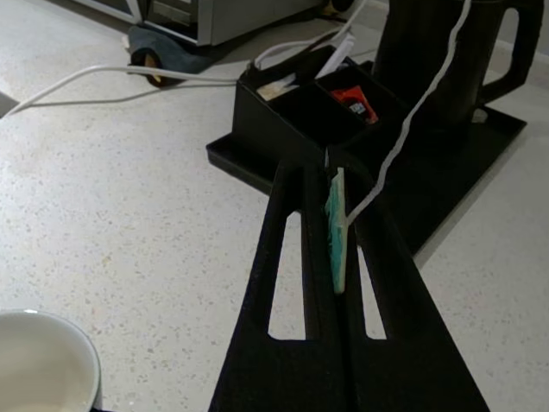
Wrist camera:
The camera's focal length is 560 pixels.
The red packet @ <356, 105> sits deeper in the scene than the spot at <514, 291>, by 11.5 centimeters.
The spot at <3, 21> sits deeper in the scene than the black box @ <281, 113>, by 28.6 centimeters.
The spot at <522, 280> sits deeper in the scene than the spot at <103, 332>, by 8.2 centimeters.
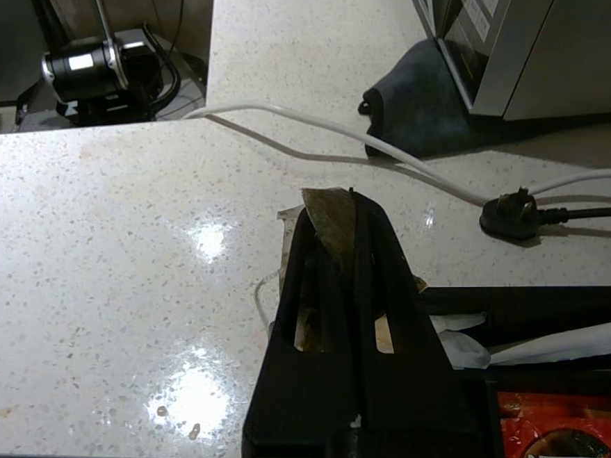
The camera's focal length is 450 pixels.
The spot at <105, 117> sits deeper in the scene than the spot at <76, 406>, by 99.9 centimeters.
